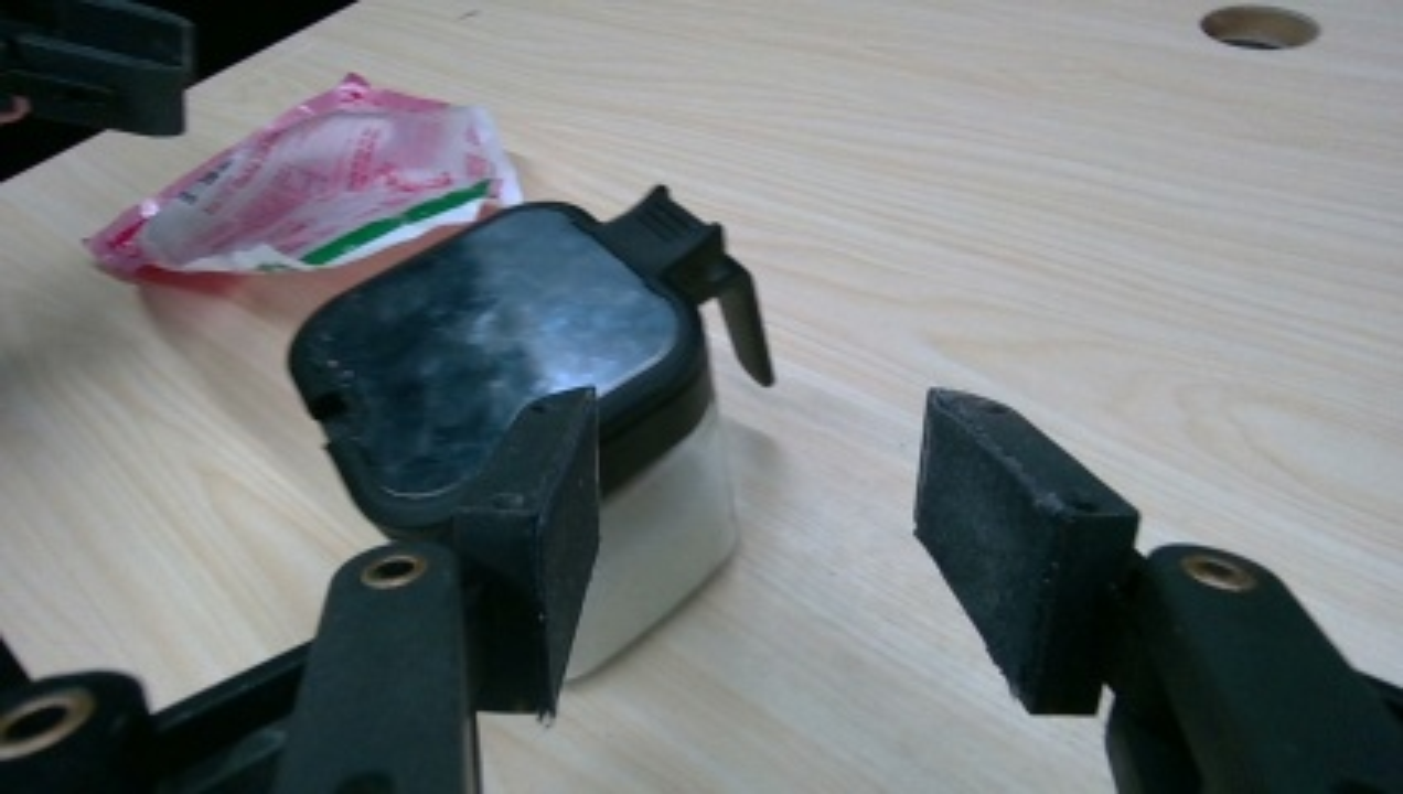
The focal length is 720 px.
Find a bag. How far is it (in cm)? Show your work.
Pixel: (299, 176)
Edge pixels: (91, 254), (490, 121)
Span in the image = sqrt((490 - 91)^2 + (254 - 121)^2) = 421 px
Actual span ≈ 20.1 cm
Depth = focal length * actual span / span in the image = 720 * 20.1 / 421 = 34.4 cm
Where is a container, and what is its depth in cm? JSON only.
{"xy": [484, 329], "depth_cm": 14.6}
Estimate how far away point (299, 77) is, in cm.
45.1
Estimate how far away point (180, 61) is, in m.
0.275
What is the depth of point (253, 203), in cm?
31.6
